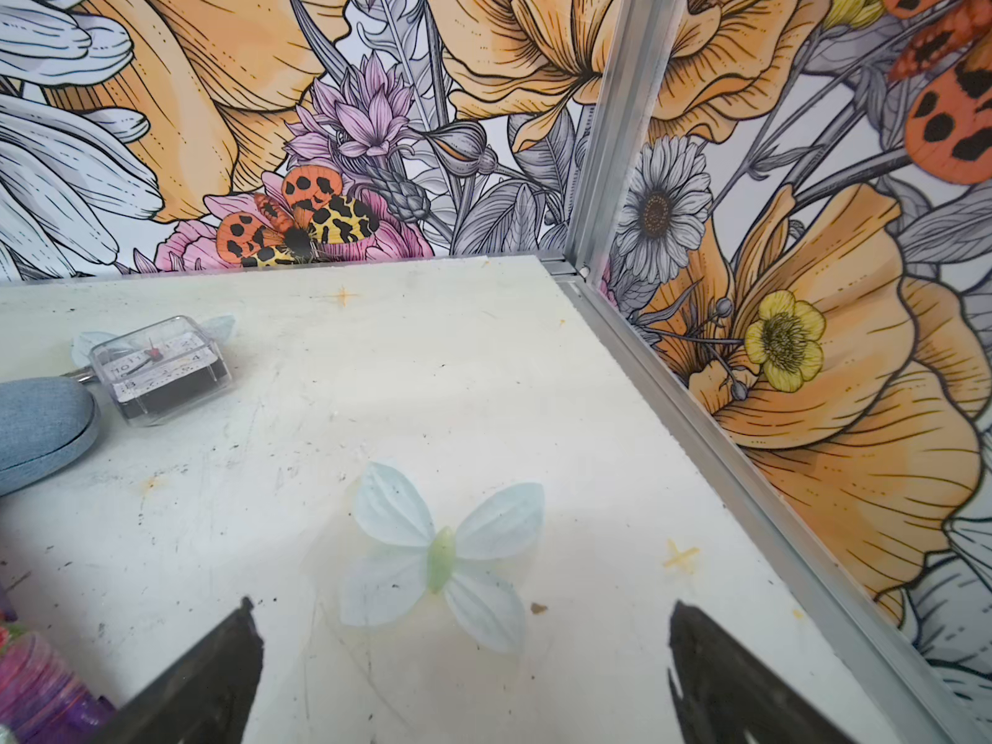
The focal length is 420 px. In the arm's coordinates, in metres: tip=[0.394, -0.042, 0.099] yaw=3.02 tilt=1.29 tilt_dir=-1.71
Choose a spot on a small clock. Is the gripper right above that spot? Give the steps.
Small clock: pixel (160, 367)
Where the gripper would land: (446, 730)
Error right in the picture ≈ -0.173 m
Error up in the picture ≈ 0.156 m
Picture right, in the arm's axes = (cos(yaw), sin(yaw)) = (cos(3.02), sin(3.02)) = (-0.993, 0.121)
Picture up, in the arm's axes = (-sin(yaw), cos(yaw)) = (-0.121, -0.993)
Move = error right × picture right + error up × picture up = -0.173 × (-0.993, 0.121) + 0.156 × (-0.121, -0.993) = (0.153, -0.176) m
Goal = tip + move = (0.394, -0.042) + (0.153, -0.176) = (0.547, -0.218) m
Length of the move = √(0.153² + (-0.176)²) = 0.233 m
Lined up (within 0.02 m)? 0.233 ≥ 0.02, so no
